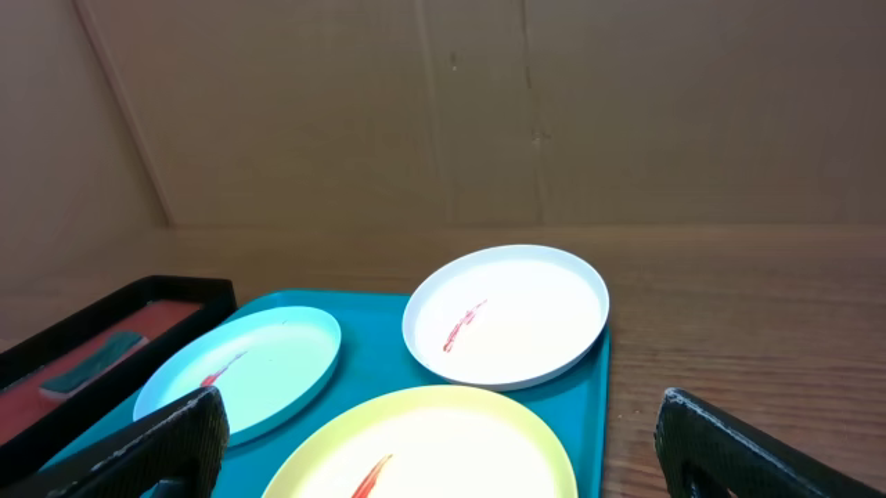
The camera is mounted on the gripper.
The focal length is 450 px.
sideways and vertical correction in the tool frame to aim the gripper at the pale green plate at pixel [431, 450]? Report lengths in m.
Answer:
left by 0.006 m; down by 0.182 m
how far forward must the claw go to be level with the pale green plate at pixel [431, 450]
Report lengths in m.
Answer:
0.149 m
